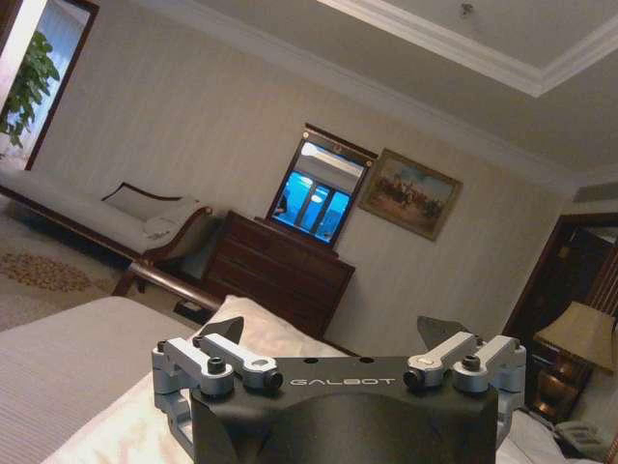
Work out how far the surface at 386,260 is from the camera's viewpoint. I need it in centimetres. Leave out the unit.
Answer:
363.8
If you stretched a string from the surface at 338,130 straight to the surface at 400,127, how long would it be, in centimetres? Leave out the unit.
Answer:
58.4
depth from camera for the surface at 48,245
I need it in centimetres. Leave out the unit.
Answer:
300.2
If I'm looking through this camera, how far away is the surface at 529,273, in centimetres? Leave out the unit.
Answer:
358.5
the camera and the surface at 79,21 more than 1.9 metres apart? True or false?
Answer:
True.
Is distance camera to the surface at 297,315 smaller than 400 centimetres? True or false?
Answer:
True.
